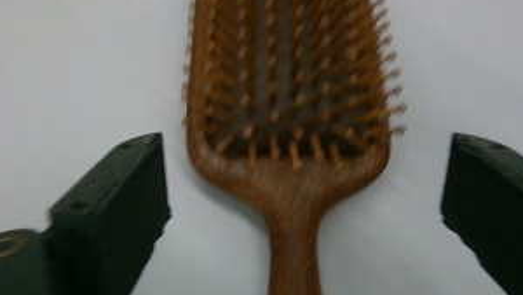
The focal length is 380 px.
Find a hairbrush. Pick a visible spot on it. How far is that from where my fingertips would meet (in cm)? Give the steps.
Where the fingertips would meet: pixel (301, 152), depth ≈ 11.2 cm
Hairbrush: pixel (286, 86), depth ≈ 15.3 cm
Forward = object depth - fingertip depth = 15.3 - 11.2 = 4.1 cm
Right of the fingertips ≈ -0.3 cm
Down from the fingertips ≈ -2.4 cm
Total distance = √(forward² + right² + down²) = √(4.1² + (-0.3)² + (-2.4)²) = 4.8 cm
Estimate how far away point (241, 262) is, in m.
0.145
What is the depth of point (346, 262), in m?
0.148
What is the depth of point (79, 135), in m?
0.160
